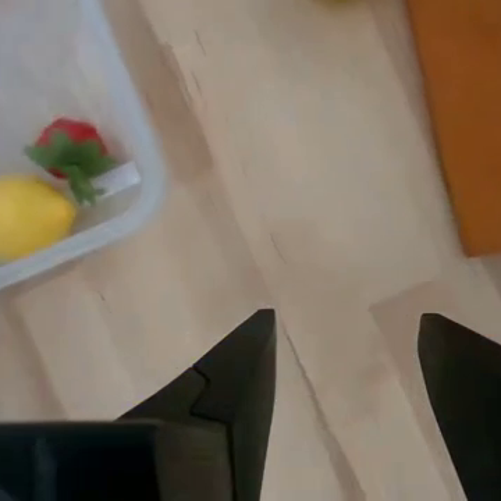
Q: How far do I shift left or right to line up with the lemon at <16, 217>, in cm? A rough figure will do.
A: left 14 cm
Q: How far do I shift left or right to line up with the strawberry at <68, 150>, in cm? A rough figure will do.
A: left 12 cm
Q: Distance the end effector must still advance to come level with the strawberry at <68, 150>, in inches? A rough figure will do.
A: 5 in
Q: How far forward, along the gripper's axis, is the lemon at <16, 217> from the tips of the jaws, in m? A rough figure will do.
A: 0.11 m
